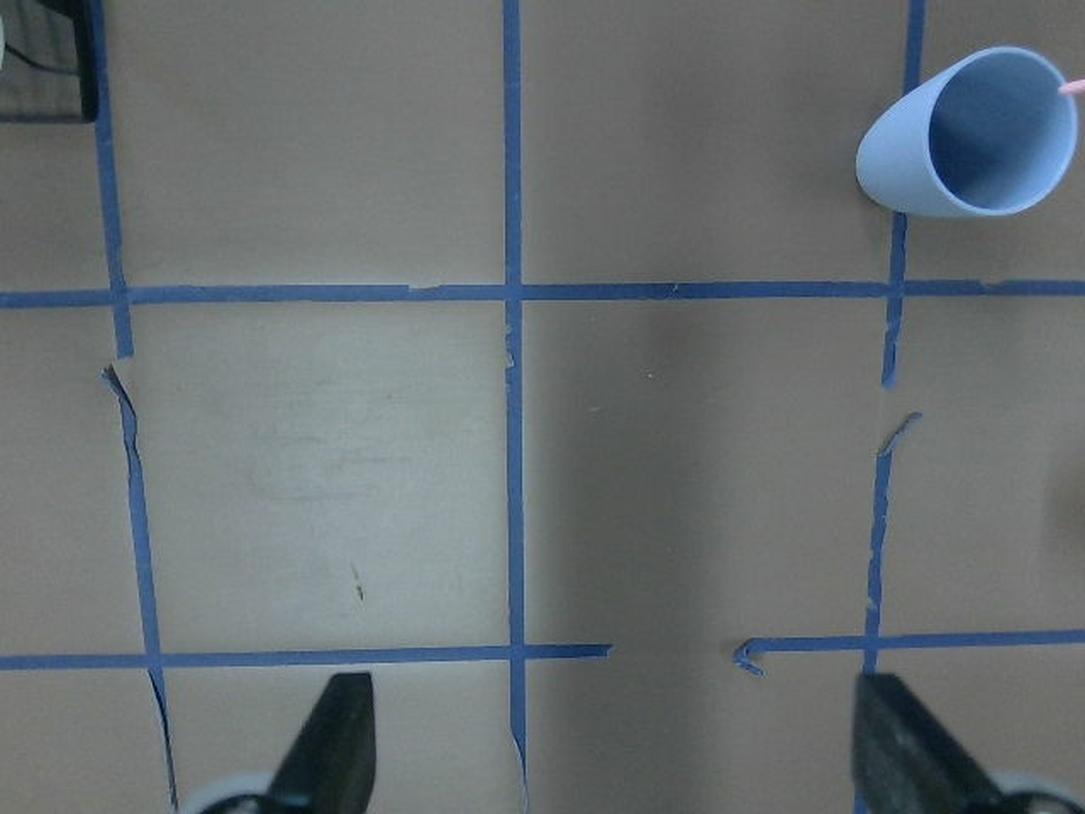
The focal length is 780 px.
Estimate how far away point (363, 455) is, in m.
0.50
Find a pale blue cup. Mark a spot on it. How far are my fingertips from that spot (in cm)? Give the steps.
Where the fingertips would meet: at (607, 691), depth ≈ 16.0 cm
Pale blue cup: at (977, 144), depth ≈ 45.0 cm
Forward = object depth - fingertip depth = 45.0 - 16.0 = 29.0 cm
Right of the fingertips ≈ 23.4 cm
Down from the fingertips ≈ -20.9 cm
Total distance = √(forward² + right² + down²) = √(29.0² + 23.4² + (-20.9)²) = 42.7 cm
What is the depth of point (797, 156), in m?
0.48
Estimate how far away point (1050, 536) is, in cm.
52.8
